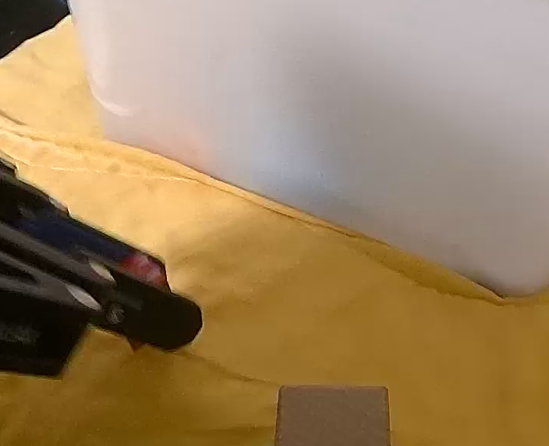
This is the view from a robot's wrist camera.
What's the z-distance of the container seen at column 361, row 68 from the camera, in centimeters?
17.9 cm

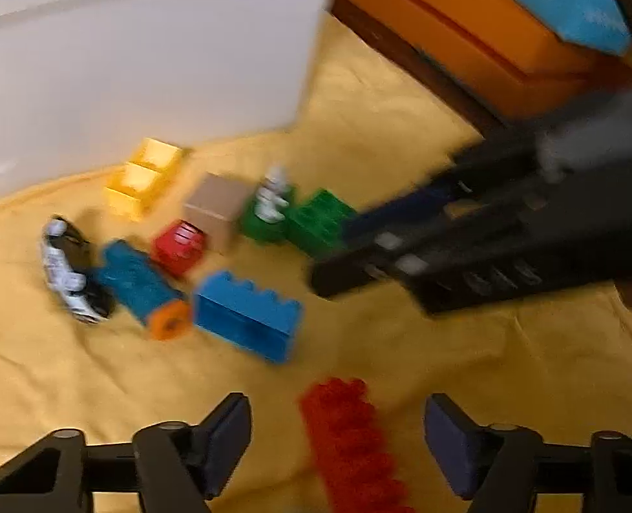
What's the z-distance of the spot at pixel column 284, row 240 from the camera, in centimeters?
26.7 cm

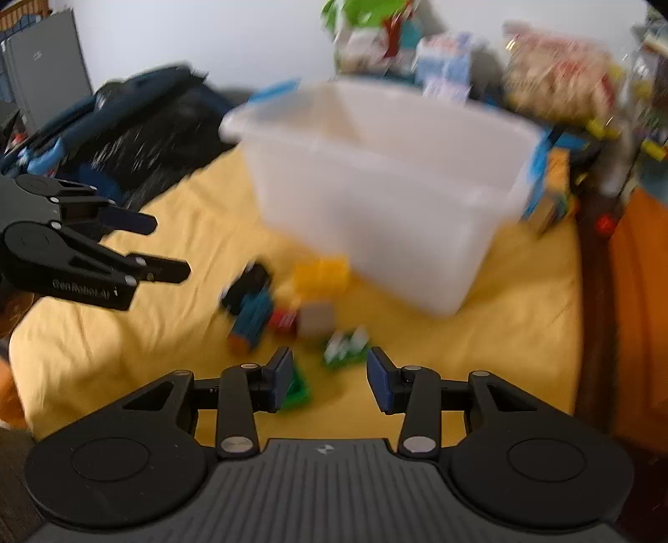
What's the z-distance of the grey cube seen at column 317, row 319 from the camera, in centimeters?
24.0 cm

